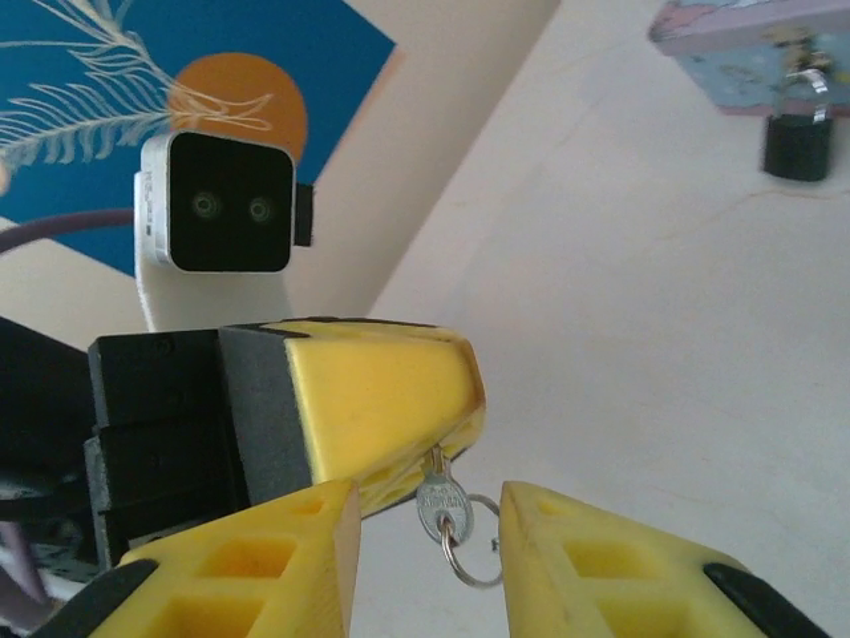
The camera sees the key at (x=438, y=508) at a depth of 4.7 in.
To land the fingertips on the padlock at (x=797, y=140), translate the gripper 7.0 in to the right, 1.5 in up and 7.6 in forward.
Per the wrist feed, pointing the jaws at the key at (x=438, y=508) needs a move down.
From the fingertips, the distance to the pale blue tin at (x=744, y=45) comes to 10.9 in.
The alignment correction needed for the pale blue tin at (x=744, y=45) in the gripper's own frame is 6.1 in to the right and 3.1 in up.
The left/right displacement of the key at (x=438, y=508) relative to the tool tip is 0.1 in to the right.
